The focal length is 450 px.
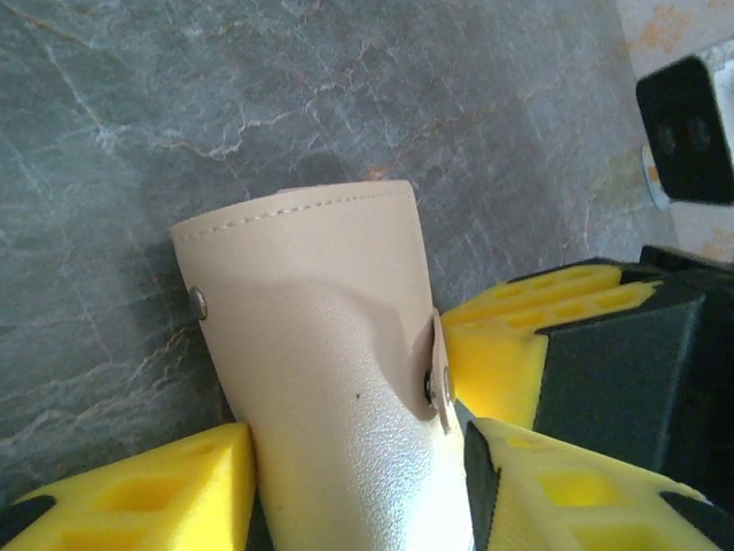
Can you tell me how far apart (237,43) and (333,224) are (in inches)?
2.77

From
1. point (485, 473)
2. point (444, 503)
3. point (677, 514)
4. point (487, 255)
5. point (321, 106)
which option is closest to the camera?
point (677, 514)

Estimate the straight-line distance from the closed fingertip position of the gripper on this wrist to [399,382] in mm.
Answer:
14

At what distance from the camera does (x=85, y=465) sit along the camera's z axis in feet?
0.267

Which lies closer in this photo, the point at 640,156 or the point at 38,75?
the point at 38,75

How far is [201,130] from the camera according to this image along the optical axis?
11.0 cm

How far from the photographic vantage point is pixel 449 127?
19.6 cm

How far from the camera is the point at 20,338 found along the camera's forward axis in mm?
78

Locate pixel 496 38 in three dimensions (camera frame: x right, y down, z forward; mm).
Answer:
(76, -134, 253)

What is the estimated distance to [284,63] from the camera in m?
0.134

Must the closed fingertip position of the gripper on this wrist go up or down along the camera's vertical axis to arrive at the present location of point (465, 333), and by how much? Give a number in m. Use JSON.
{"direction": "up", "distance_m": 0.018}

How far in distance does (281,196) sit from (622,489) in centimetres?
7.2

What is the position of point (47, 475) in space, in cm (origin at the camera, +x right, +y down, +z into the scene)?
(-5.4, 3.4, 7.7)

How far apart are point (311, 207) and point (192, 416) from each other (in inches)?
2.05

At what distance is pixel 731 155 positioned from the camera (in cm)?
11.6

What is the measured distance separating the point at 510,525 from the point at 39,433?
0.080 meters

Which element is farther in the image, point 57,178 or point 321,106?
point 321,106

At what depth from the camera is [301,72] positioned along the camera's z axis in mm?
138

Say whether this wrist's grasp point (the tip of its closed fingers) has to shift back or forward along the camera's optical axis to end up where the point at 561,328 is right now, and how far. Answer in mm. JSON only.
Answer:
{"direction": "forward", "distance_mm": 19}

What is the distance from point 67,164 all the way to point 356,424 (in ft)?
0.251

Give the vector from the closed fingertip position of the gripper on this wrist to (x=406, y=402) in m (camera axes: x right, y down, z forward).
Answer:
(0.009, -0.008, 0.003)

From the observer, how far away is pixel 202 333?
0.102m

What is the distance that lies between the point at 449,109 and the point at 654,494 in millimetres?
173

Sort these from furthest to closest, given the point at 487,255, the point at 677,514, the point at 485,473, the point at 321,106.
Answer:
the point at 487,255 > the point at 321,106 > the point at 485,473 > the point at 677,514

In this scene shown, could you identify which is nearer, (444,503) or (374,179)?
(444,503)

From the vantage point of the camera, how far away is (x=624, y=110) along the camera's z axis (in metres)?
0.455

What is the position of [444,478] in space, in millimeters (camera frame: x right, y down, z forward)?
(19, 47, 105)
